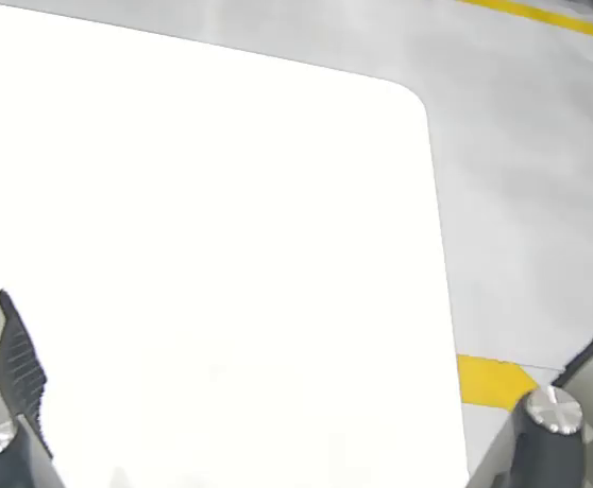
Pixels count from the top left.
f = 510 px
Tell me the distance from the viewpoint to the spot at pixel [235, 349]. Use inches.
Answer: ~10.9 inches
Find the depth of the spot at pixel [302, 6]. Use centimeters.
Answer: ~159.2 centimeters
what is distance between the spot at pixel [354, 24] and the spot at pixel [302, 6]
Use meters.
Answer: ~0.172 meters
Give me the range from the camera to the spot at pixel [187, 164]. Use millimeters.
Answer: ~340 millimeters
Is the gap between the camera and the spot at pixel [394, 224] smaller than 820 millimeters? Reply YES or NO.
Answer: YES
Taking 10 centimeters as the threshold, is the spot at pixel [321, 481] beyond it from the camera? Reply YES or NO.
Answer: YES
